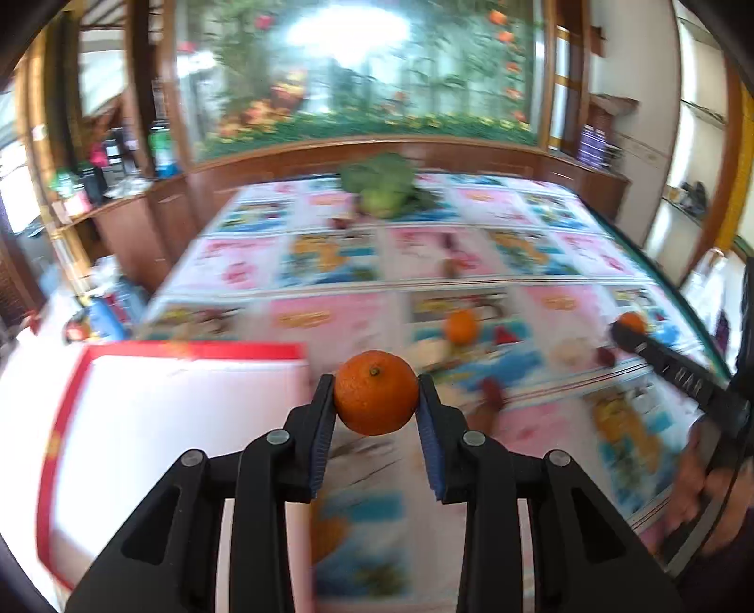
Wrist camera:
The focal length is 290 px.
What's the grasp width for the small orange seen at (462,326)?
0.031 m.

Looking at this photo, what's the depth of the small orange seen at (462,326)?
0.238 m.

